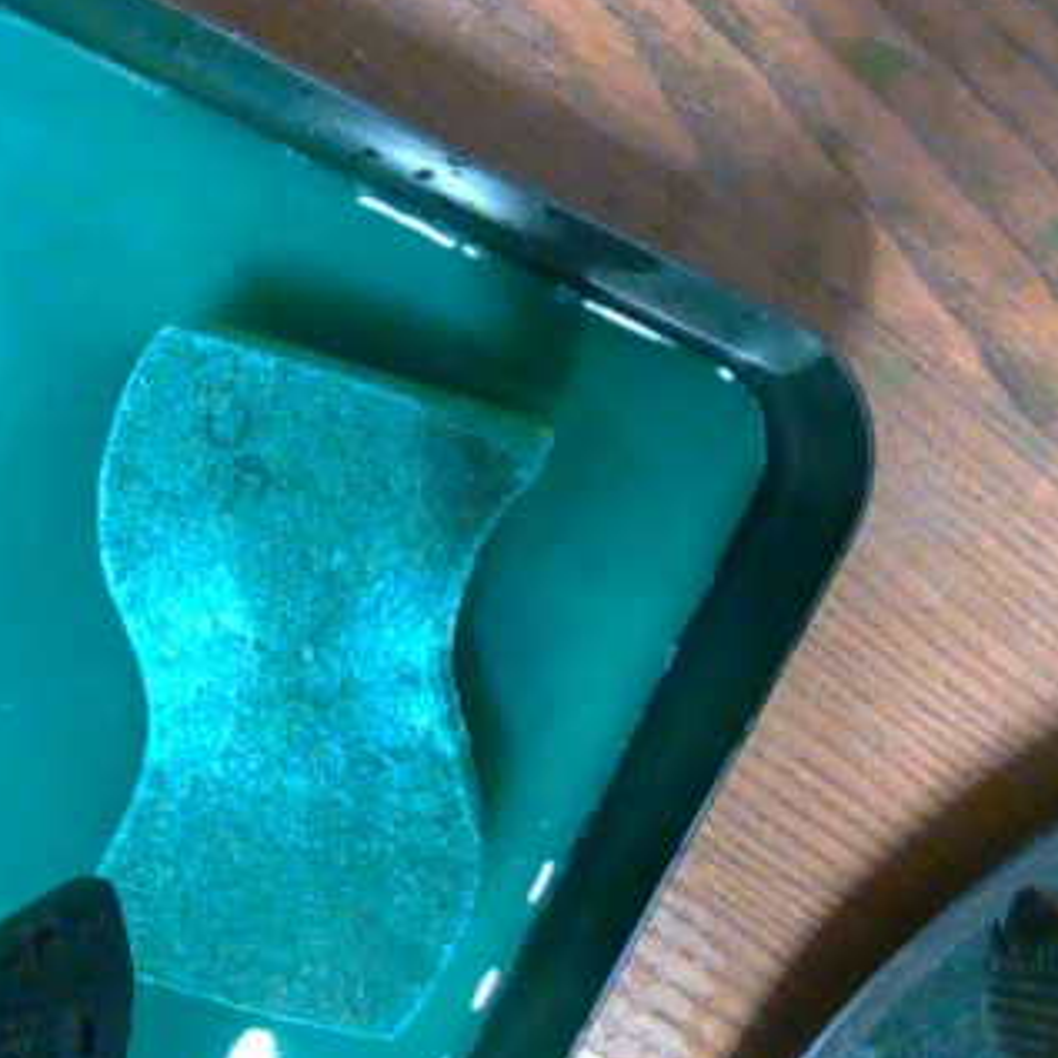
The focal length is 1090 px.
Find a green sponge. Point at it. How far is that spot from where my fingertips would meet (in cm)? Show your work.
Where the fingertips would meet: at (549, 942), depth ≈ 9.5 cm
Green sponge: at (312, 485), depth ≈ 17.7 cm
Ahead = object depth − fingertip depth = 17.7 − 9.5 = 8.2 cm
Right of the fingertips ≈ -3.9 cm
Down from the fingertips ≈ -4.6 cm
Distance = √(ahead² + right² + down²) = √(8.2² + (-3.9)² + (-4.6)²) = 10.2 cm
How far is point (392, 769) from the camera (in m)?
0.189
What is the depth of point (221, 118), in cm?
19.1
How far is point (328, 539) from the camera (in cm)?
17.9
